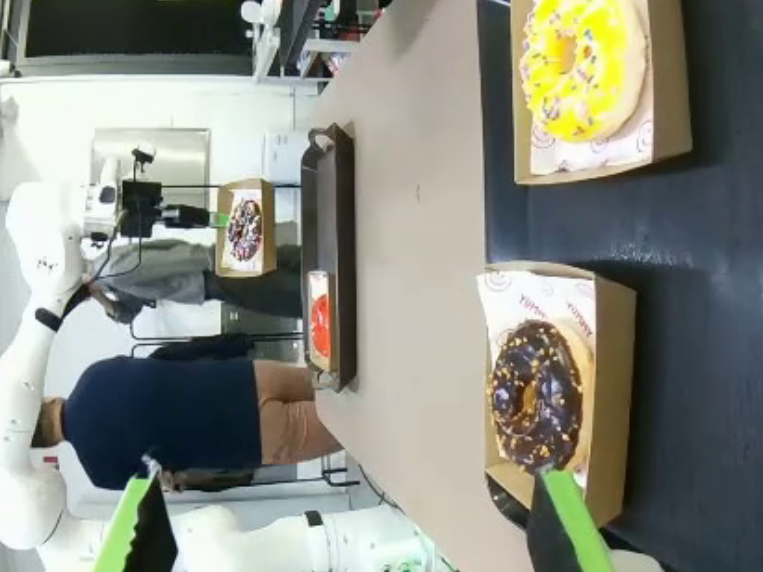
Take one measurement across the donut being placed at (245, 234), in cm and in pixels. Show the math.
True size ≈ 9.5 cm
Endpoints: (245, 199), (245, 260)
Size in pixels = 260 - 199 = 61 px
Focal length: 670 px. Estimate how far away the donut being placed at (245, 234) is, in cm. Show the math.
Depth = focal length × true size / size in pixels = 670 × 9.5 / 61 = 104.3 cm
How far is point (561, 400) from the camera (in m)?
0.356
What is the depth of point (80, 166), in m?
4.116
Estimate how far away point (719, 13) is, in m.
0.253
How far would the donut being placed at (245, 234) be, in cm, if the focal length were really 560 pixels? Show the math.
Depth = focal length × true size / size in pixels = 560 × 9.5 / 61 = 87.2 cm
